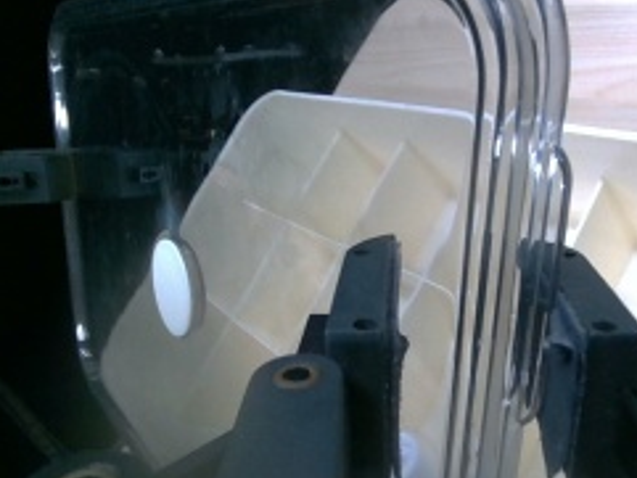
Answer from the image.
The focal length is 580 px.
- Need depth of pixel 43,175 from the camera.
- 30.4cm.
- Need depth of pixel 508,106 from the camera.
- 7.8cm.
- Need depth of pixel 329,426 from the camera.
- 6.2cm.
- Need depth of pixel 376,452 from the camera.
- 7.8cm.
